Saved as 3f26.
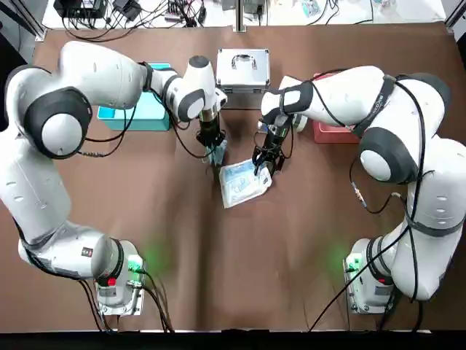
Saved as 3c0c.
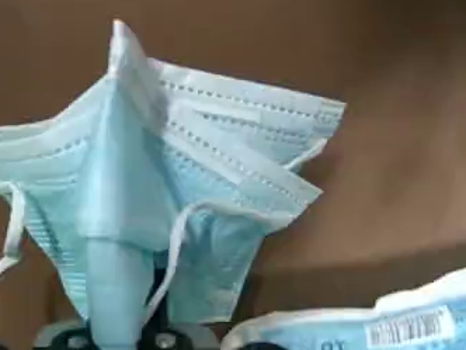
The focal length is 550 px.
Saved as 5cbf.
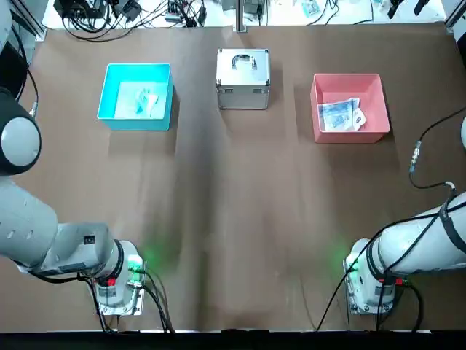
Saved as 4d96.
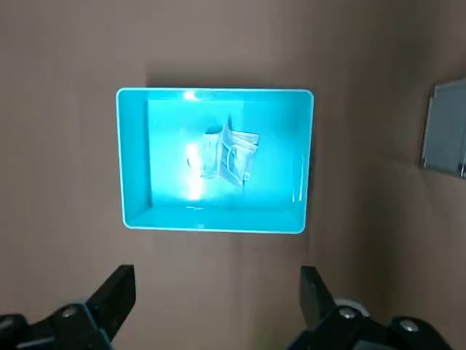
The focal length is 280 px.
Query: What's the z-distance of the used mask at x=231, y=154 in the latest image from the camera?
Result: The z-distance from the camera to the used mask at x=231, y=154 in the latest image is 0.567 m.
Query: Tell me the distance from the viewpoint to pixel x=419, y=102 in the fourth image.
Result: In camera coordinates, pixel x=419, y=102 in the fourth image has a depth of 0.535 m.
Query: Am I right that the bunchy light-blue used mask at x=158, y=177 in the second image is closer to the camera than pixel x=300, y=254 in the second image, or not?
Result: Yes.
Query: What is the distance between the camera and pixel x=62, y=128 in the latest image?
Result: The camera is separated from pixel x=62, y=128 in the latest image by 0.572 m.
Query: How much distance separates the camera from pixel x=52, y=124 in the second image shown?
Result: From where the picture was taken, pixel x=52, y=124 in the second image shown is about 0.129 m away.
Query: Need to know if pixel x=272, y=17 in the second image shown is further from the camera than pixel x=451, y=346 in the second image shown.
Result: No.
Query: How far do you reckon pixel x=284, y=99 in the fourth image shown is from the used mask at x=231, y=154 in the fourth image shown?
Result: A string stretched from pixel x=284, y=99 in the fourth image shown to the used mask at x=231, y=154 in the fourth image shown would measure 0.147 m.
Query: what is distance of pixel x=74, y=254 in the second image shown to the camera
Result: Pixel x=74, y=254 in the second image shown is at a depth of 0.137 m.
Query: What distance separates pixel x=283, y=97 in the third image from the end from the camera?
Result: Pixel x=283, y=97 in the third image from the end appears at a camera distance of 0.147 m.
